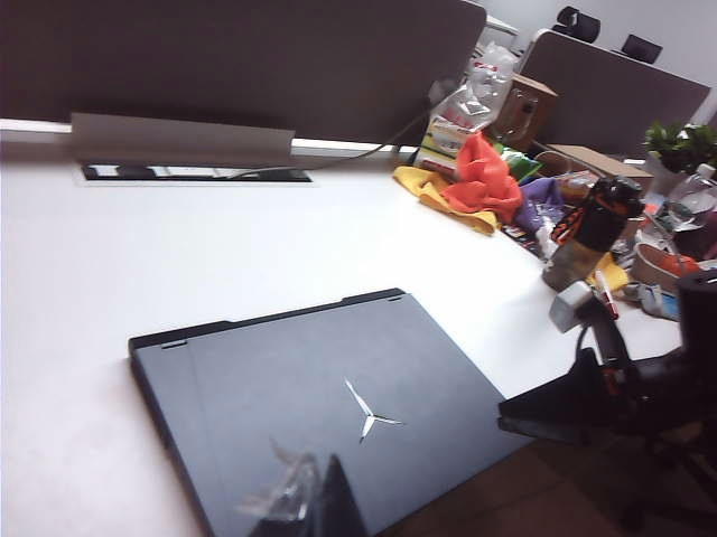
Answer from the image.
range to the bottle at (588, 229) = 877mm.
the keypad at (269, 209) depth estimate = Keypad not found.
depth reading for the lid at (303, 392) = 505mm.
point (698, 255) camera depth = 1270mm.
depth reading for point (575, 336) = 807mm.
